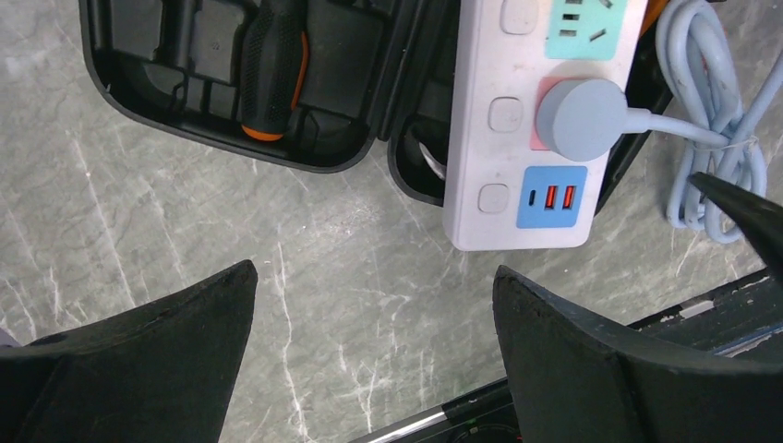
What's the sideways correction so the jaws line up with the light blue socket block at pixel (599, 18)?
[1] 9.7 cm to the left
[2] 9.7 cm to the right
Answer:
2
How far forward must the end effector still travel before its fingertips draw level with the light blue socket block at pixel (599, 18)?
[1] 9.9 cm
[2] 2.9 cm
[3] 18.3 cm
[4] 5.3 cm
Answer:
1
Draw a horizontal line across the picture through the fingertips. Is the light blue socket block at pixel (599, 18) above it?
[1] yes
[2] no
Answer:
1
